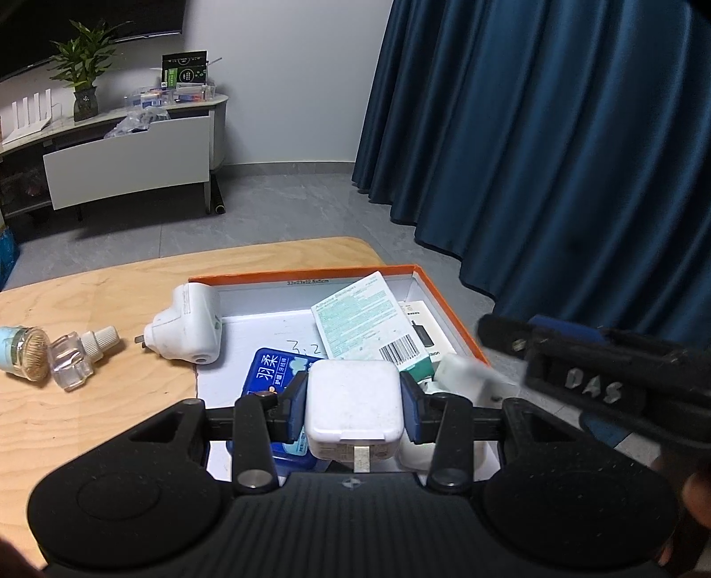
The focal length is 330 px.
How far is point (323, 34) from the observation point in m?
1.07

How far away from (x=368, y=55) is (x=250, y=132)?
25.76 inches

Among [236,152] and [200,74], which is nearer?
[200,74]

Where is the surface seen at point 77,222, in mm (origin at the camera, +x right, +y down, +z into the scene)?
(-1110, -338, 947)

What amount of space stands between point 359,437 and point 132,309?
27.6 cm

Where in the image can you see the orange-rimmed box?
(448, 311)

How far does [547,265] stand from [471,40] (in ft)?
2.59

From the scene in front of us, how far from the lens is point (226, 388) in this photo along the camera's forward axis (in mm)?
229

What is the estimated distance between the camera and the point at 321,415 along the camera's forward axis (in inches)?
4.18

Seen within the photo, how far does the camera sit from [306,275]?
0.908ft

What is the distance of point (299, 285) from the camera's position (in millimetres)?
279

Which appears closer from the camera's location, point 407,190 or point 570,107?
point 570,107

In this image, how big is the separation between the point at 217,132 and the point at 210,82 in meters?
0.39

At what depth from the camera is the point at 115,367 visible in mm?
218

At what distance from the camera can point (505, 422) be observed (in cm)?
8.1

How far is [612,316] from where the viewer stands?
646 mm

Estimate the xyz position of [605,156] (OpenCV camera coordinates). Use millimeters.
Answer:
(591, -357, 556)

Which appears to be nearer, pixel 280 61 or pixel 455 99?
pixel 455 99
